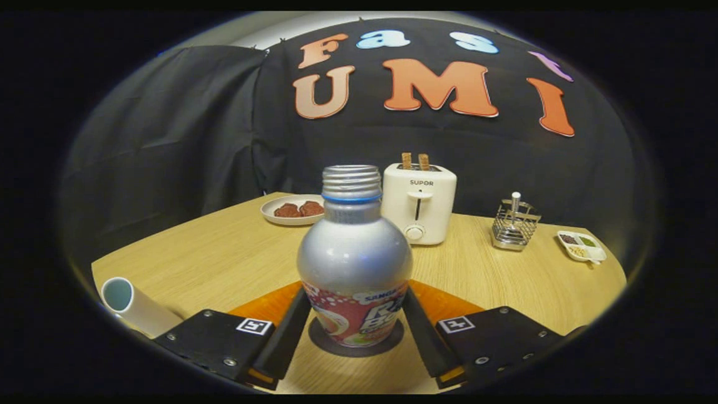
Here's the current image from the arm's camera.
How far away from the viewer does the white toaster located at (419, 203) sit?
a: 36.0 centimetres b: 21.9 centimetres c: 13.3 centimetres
a

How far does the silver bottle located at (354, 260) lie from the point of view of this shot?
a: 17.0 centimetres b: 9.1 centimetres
b

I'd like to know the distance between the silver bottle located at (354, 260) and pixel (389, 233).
2.5 centimetres

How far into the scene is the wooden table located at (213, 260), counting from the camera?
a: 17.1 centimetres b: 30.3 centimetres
b

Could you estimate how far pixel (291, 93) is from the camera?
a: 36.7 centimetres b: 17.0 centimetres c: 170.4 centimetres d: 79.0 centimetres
d

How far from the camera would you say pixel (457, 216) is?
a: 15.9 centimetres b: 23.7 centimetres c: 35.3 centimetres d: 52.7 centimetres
d

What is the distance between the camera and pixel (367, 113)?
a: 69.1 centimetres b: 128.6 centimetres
a

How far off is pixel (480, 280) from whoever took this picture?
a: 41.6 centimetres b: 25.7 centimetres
b

